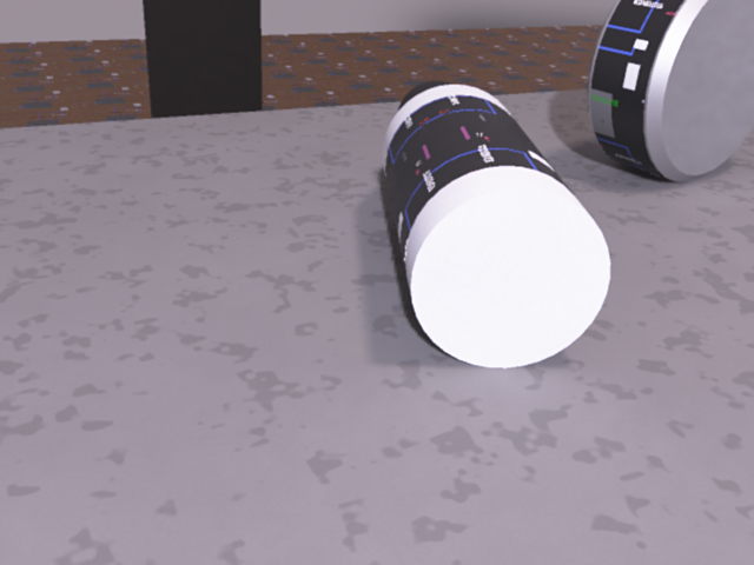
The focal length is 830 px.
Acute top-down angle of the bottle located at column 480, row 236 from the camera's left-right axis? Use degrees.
86

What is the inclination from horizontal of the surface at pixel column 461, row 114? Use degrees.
10

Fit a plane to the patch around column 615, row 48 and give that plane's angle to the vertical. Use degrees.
13

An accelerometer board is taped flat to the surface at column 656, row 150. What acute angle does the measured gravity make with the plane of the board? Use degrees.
26

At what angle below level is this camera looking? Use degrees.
26

